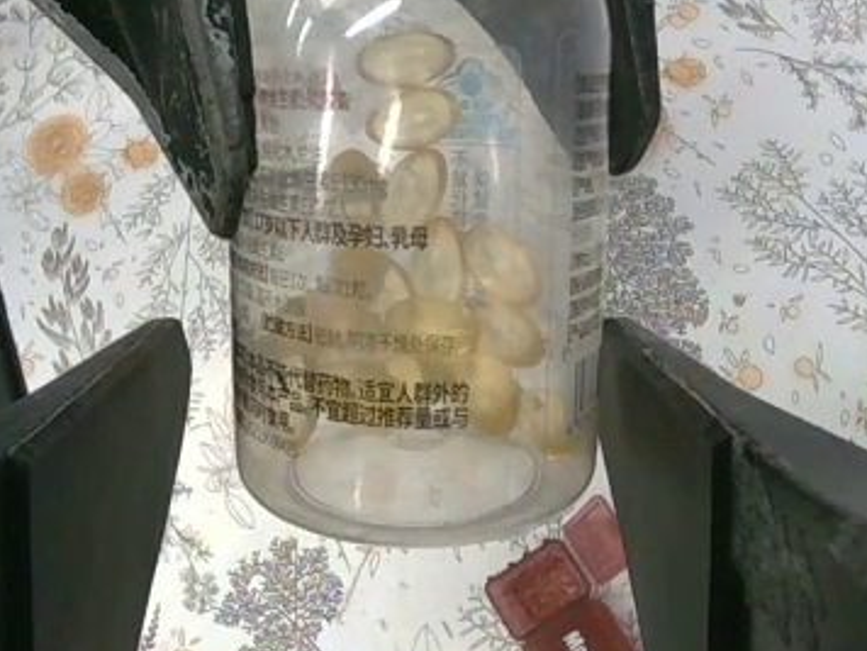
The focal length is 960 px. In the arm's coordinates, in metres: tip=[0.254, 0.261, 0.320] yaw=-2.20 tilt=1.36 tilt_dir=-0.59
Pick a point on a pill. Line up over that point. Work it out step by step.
Pill: pixel (420, 115)
Where the gripper would land: (383, 346)
Error right in the picture ≈ 0.014 m
Error up in the picture ≈ 0.008 m
Picture right, in the arm's axes = (cos(yaw), sin(yaw)) = (cos(-2.20), sin(-2.20)) = (-0.589, -0.808)
Picture up, in the arm's axes = (-sin(yaw), cos(yaw)) = (0.808, -0.589)
Move = error right × picture right + error up × picture up = 0.014 × (-0.589, -0.808) + 0.008 × (0.808, -0.589) = (-0.002, -0.016) m
Goal = tip + move = (0.254, 0.261) + (-0.002, -0.016) = (0.252, 0.245) m
Distance to move = √((-0.002)² + (-0.016)²) = 0.016 m
Lined up before moving (within 0.02 m)? 0.016 < 0.02, so yes
